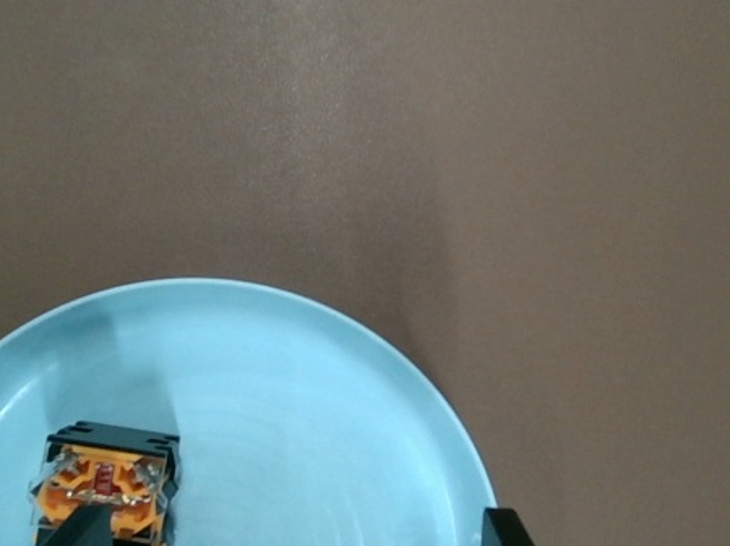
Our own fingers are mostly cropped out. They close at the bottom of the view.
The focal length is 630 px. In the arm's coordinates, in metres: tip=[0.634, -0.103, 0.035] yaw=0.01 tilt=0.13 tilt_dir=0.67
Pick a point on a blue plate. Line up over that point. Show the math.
Blue plate: at (333, 499)
Spot straight below the gripper: (291, 500)
Error right in the image ≈ 0.013 m
Error up in the image ≈ 0.000 m
Image right, in the arm's axes = (cos(yaw), sin(yaw)) = (cos(0.01), sin(0.01)) = (1.000, 0.010)
Image up, in the arm's axes = (-sin(yaw), cos(yaw)) = (-0.010, 1.000)
Move = error right × image right + error up × image up = 0.013 × (1.000, 0.010) + 0.000 × (-0.010, 1.000) = (0.013, 0.000) m
New position = tip + move = (0.634, -0.103) + (0.013, 0.000) = (0.647, -0.103) m
Length of the move = √(0.013² + 0.000²) = 0.013 m
Lined up before the move (within 0.02 m)? 0.013 < 0.02, so yes
